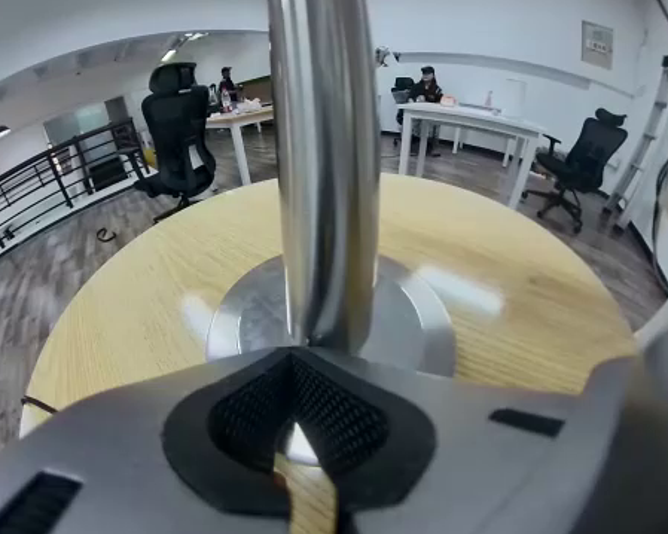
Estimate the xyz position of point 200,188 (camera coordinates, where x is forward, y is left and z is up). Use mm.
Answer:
(1328, 930, 545)

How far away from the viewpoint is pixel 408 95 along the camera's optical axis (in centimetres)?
280.7

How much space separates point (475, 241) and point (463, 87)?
13.399 feet

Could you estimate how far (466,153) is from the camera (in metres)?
3.112

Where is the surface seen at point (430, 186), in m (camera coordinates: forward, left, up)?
(0.351, -0.162, 0.127)

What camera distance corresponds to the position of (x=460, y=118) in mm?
1109

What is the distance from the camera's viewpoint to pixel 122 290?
17.9 centimetres

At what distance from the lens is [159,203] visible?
1.893 m

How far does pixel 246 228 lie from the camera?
265 millimetres

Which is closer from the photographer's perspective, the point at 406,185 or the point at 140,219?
the point at 406,185

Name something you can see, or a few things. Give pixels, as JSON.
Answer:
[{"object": "pole", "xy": [320, 121]}]

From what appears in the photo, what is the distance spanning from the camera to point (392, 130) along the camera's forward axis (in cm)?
369.8

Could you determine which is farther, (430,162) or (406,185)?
(430,162)

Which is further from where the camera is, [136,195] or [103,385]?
[136,195]

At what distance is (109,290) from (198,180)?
1.416 m

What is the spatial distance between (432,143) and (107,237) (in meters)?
4.246

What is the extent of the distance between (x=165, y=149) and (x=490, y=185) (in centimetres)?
309.8

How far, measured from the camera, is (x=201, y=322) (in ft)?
0.541
